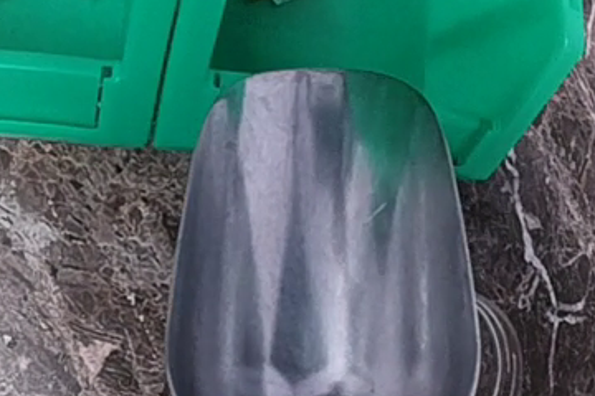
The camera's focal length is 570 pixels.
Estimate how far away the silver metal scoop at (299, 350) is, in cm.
11.0
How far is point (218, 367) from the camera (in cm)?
10.1
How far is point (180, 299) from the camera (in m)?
0.11
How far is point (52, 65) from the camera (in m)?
0.13
